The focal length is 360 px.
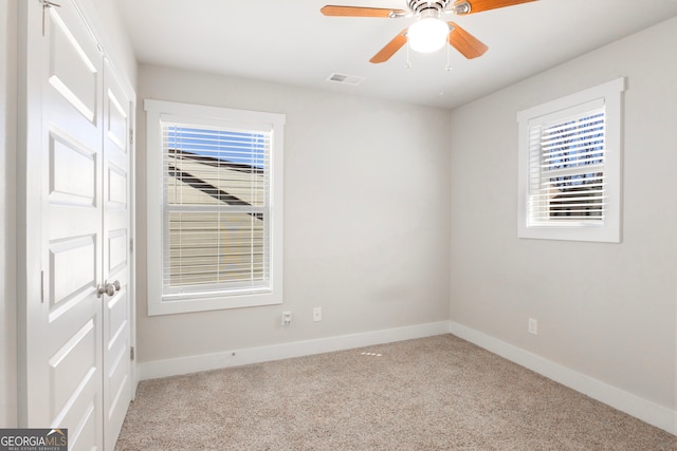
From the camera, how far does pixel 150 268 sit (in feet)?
9.68

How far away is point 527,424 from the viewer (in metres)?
2.29

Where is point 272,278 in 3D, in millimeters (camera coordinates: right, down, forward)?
(-606, 485, 3342)

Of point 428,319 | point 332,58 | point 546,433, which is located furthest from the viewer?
point 428,319

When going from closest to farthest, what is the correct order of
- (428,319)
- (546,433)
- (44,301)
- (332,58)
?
(44,301), (546,433), (332,58), (428,319)

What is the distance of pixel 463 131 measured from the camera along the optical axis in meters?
3.95

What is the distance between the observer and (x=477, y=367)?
3180 millimetres

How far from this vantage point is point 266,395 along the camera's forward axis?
104 inches

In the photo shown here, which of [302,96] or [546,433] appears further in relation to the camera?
[302,96]

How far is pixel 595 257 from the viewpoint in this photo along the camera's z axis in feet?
8.75

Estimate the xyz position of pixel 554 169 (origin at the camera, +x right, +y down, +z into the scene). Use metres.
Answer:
(1.78, -0.46, 3.00)

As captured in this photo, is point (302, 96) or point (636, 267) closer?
point (636, 267)

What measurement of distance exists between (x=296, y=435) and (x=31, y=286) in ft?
5.56

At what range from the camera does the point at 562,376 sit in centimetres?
287

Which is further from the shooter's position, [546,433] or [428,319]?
[428,319]

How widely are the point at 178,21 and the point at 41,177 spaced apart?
1.70 meters

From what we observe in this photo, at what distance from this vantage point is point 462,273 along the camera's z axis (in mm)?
3982

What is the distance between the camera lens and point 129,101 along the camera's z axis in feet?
8.12

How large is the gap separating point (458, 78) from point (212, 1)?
6.84ft

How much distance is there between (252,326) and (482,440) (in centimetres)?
201

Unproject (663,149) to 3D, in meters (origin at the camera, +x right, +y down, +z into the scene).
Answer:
(2.03, -0.48, 2.28)

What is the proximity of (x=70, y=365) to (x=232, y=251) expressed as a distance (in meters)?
1.92

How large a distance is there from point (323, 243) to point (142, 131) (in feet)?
5.92
